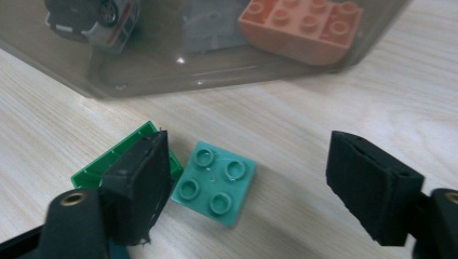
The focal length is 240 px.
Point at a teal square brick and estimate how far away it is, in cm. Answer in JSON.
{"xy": [211, 191], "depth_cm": 10.9}
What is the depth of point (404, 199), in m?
0.063
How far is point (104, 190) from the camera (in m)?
0.063
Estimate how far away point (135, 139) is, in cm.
10.5
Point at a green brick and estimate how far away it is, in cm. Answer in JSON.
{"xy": [86, 178], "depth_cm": 11.6}
